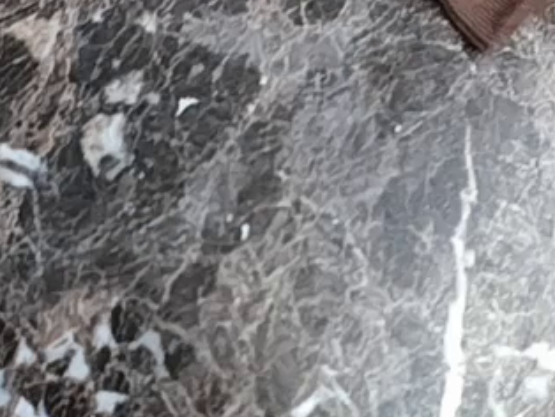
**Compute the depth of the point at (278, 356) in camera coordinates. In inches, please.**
5.7

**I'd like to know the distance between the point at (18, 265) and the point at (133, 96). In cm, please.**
5.1

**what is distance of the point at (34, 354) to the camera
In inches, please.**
5.3

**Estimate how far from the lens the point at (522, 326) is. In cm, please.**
16.0

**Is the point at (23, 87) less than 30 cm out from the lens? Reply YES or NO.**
YES

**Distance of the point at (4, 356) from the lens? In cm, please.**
13.2

